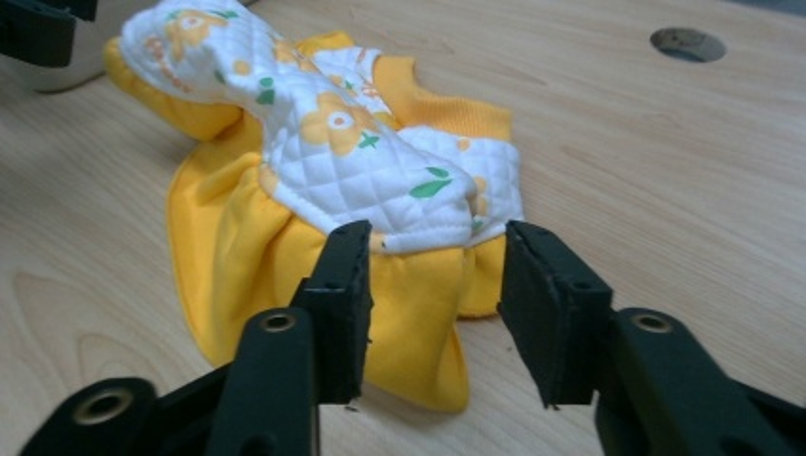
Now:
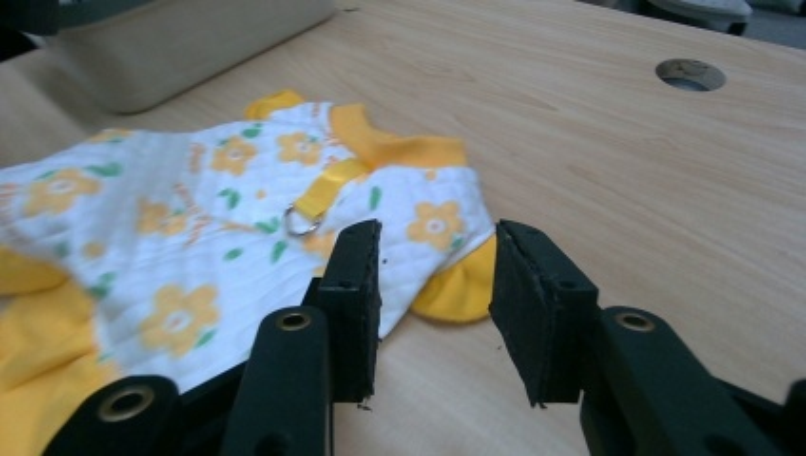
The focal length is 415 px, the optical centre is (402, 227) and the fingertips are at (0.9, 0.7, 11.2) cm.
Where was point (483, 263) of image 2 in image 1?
[495, 256]
